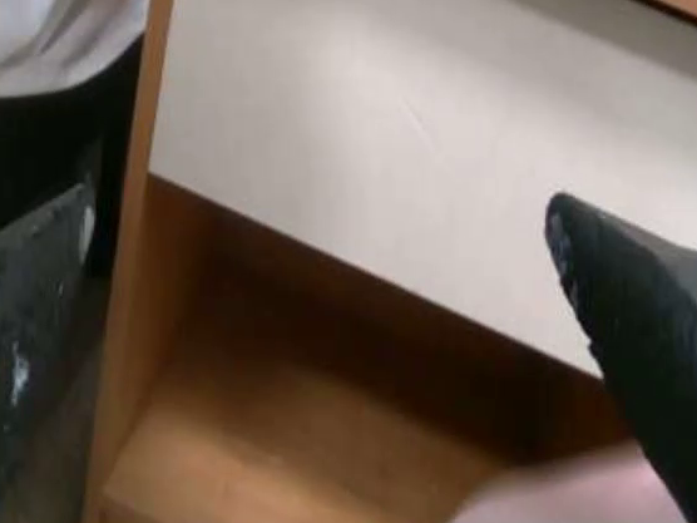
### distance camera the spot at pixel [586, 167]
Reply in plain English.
The spot at pixel [586, 167] has a depth from the camera of 308 millimeters.

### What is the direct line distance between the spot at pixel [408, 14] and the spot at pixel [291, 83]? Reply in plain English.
The distance from the spot at pixel [408, 14] to the spot at pixel [291, 83] is 62 millimeters.

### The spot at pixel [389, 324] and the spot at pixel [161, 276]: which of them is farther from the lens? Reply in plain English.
Checking the spot at pixel [389, 324] against the spot at pixel [161, 276], the farther from the camera turns out to be the spot at pixel [389, 324].

